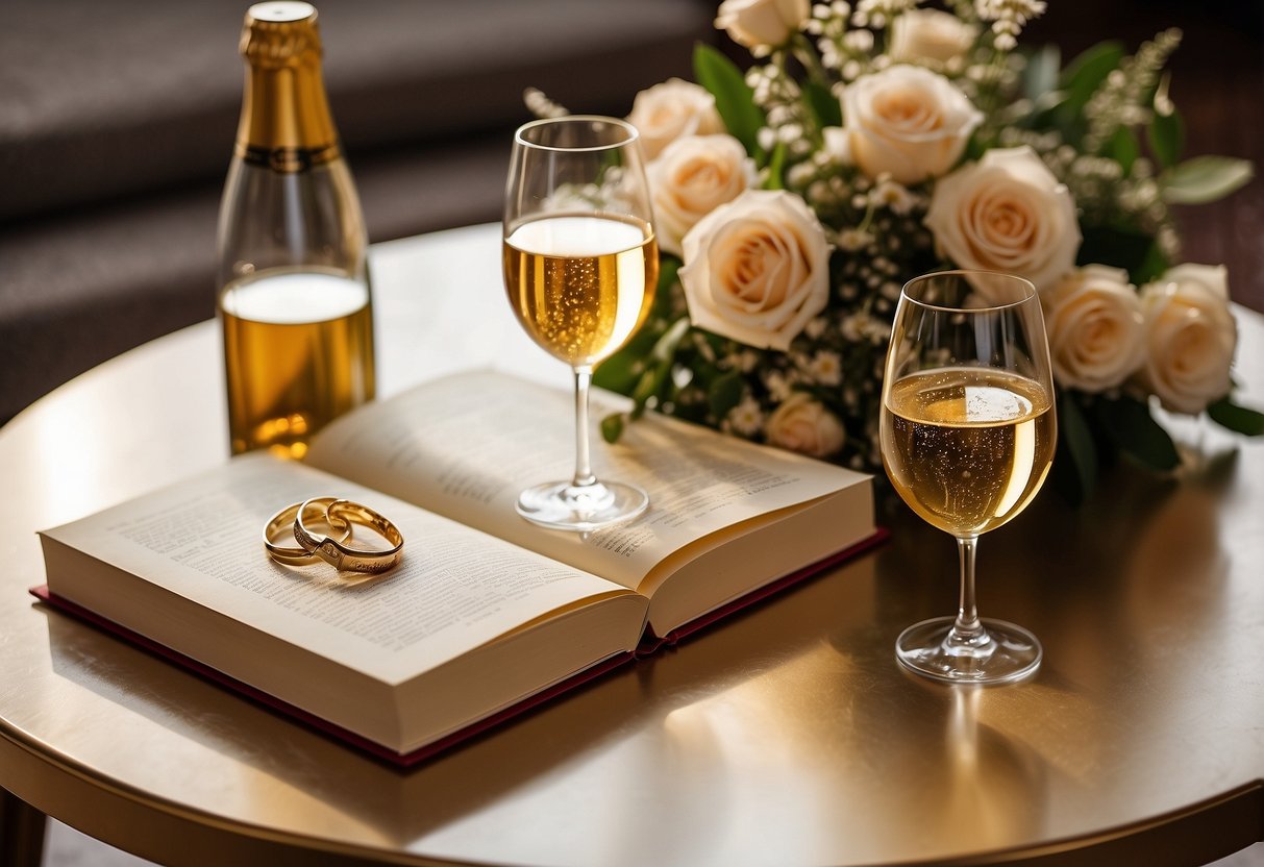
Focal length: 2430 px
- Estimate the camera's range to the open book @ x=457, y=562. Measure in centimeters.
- 108.1 centimeters.
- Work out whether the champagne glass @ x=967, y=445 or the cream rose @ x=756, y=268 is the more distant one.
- The cream rose.
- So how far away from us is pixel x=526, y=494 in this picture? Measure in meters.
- 1.161 meters.
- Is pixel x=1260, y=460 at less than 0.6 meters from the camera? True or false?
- False.
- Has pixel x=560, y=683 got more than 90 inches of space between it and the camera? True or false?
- False.
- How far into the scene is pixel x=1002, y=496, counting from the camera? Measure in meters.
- 1.021 meters.
